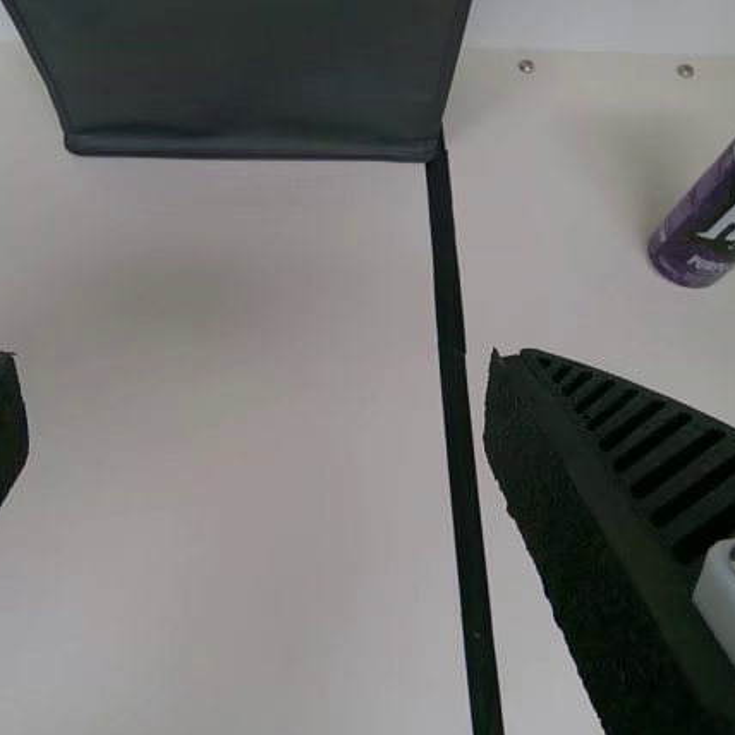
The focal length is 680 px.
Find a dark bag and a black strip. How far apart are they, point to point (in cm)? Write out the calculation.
Dark bag: pixel (242, 36), depth: about 43.7 cm
Black strip: pixel (442, 255), depth: about 50.3 cm
Difference across the image: about 19.6 cm
Depth difference = 50.3 - 43.7 = 6.6 cm
Total distance = sqrt(difference across the image^2 + depth difference^2) = sqrt(19.6^2 + 6.6^2) = 20.7 cm
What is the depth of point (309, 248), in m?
0.504
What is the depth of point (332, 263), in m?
0.498
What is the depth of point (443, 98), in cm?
48.7
